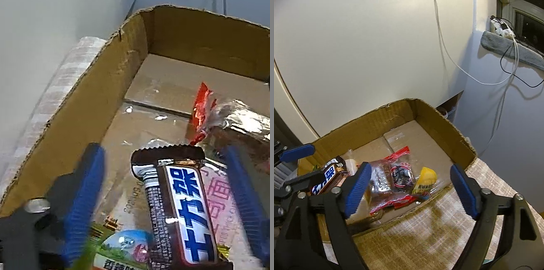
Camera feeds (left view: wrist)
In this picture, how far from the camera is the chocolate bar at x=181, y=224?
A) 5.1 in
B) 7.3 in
A) 5.1 in
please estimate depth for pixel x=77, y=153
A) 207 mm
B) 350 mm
A) 207 mm
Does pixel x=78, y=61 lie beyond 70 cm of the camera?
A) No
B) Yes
A) No
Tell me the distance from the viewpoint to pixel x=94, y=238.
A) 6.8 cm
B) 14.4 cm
B) 14.4 cm
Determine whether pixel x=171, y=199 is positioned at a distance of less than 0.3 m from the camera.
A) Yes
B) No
A) Yes
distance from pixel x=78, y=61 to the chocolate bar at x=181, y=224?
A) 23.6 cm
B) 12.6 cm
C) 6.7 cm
A) 23.6 cm
